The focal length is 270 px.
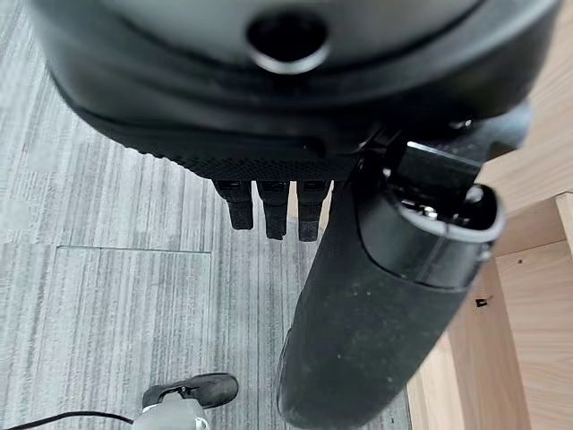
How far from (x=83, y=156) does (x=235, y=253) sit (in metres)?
0.419

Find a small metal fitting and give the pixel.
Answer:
[483, 301]

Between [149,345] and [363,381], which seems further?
[149,345]

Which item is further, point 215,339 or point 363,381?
point 215,339

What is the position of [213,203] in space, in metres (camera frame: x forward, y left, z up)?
(0.695, 0.219, 0.056)

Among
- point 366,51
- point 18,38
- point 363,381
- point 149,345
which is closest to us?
point 366,51

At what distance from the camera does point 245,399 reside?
1.934ft

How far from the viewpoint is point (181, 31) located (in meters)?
0.045

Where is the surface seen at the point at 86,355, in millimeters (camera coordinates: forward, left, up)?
(530, 413, -250)

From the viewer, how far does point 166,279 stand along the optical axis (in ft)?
2.006

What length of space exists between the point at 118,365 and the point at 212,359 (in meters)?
0.178

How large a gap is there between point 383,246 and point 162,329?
0.646 metres

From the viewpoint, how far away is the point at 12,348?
49.8 centimetres

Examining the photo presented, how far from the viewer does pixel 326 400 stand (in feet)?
0.238

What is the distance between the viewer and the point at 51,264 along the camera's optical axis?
1.830 feet

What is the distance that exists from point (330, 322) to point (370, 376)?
0.057ft

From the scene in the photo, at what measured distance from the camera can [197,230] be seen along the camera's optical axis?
26.10 inches

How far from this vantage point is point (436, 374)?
2.173 ft
